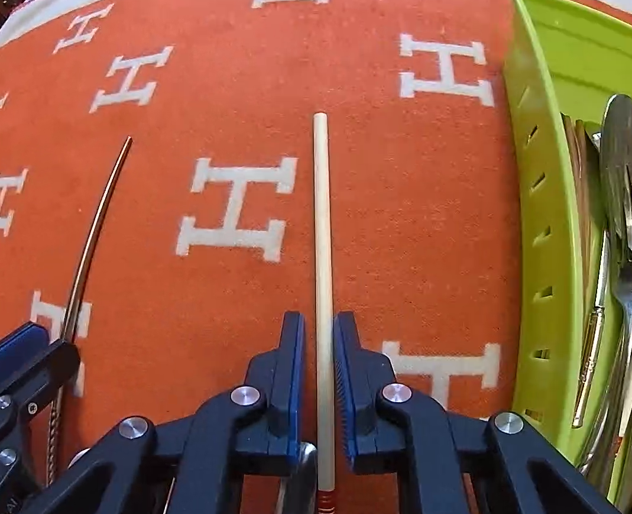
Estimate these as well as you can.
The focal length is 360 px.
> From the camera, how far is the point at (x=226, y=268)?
14.2 centimeters
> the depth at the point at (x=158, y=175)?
15.6 centimeters
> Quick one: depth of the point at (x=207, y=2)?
18.4 centimeters
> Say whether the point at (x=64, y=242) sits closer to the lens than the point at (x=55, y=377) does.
No
